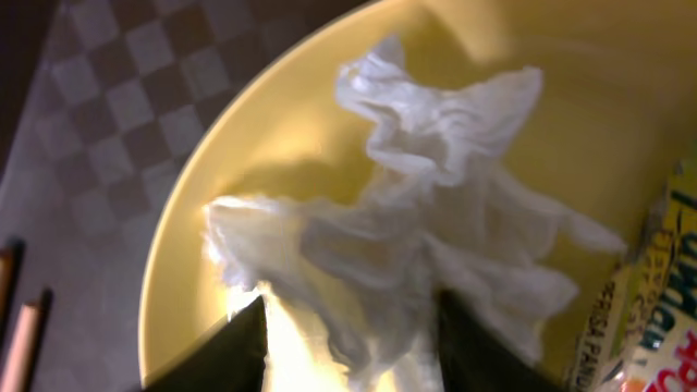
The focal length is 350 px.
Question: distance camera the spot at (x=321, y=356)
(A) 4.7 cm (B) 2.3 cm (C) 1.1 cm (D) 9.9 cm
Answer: (D) 9.9 cm

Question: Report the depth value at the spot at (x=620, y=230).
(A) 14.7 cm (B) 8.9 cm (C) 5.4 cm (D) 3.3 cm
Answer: (B) 8.9 cm

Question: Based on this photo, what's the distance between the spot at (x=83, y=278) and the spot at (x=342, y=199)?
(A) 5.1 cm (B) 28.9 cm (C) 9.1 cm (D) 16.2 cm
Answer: (C) 9.1 cm

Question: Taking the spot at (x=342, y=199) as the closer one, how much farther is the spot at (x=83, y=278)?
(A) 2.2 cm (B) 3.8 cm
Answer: (A) 2.2 cm

